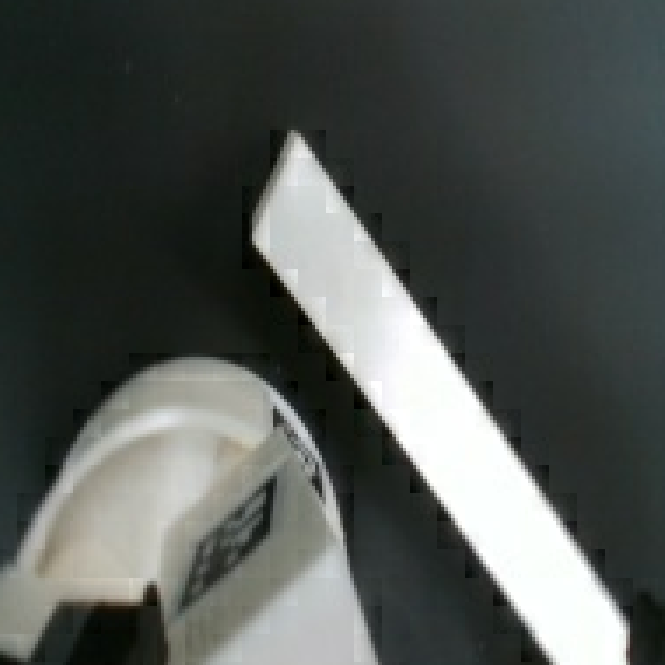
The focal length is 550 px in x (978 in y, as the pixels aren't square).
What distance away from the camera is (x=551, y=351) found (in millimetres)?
198

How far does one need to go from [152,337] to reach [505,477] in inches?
4.45

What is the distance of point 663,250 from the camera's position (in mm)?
200

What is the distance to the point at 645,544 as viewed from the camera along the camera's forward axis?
214 mm

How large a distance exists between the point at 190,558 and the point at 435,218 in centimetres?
10.4

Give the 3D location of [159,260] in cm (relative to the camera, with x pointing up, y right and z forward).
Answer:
(1.2, -5.4, 17.5)

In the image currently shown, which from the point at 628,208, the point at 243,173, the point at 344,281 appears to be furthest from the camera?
the point at 628,208

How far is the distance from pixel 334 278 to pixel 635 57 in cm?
12.0

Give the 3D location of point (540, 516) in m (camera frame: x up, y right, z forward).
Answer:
(-0.033, 0.066, 0.171)

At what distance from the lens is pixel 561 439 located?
0.203m

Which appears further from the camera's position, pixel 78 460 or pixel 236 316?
pixel 236 316

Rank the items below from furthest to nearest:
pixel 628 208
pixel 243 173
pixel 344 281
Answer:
pixel 628 208 → pixel 243 173 → pixel 344 281

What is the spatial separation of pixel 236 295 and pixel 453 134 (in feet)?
0.255

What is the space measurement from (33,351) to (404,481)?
0.122m

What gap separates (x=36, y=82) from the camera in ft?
0.539

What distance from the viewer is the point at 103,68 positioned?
16.6 centimetres

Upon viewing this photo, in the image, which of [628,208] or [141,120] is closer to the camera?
[141,120]

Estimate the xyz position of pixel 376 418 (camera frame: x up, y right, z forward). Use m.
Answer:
(-0.017, 0.015, 0.192)

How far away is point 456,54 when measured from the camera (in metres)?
0.180

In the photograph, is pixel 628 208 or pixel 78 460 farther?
pixel 628 208

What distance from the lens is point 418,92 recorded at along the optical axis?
18.0cm

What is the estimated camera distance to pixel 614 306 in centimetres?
19.9

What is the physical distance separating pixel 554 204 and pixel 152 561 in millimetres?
150
